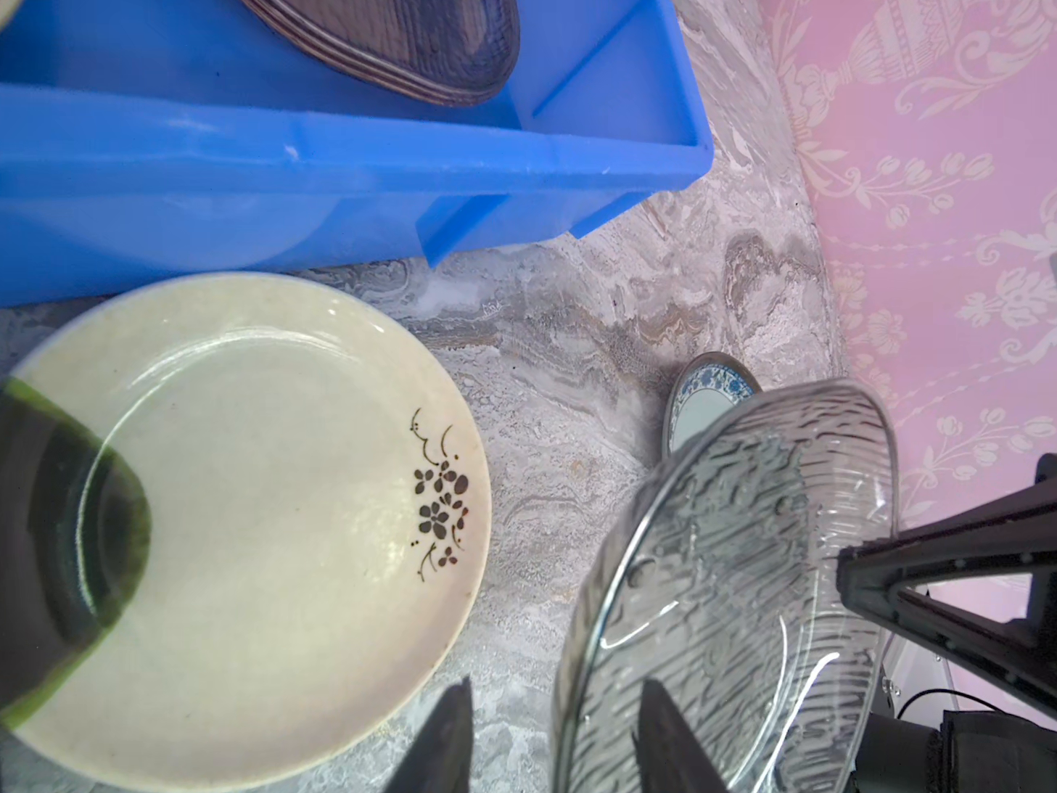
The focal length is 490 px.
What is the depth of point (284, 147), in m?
0.10
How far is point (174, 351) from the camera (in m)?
0.15
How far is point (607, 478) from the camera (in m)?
0.28
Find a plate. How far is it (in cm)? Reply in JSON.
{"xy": [215, 515], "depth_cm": 16.0}
